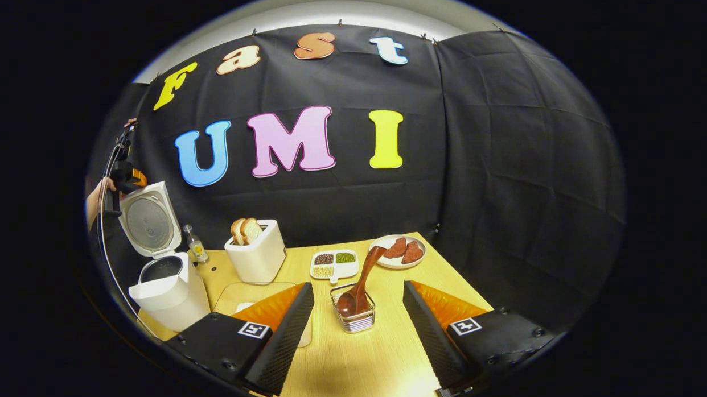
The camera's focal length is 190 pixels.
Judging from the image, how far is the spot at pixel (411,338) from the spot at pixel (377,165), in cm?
~75.1cm
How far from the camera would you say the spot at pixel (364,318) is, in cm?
~28.9cm
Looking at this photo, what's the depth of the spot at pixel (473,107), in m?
~0.657m
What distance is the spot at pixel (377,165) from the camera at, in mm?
~814mm
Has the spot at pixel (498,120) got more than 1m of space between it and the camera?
no
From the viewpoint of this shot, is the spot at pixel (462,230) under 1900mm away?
yes
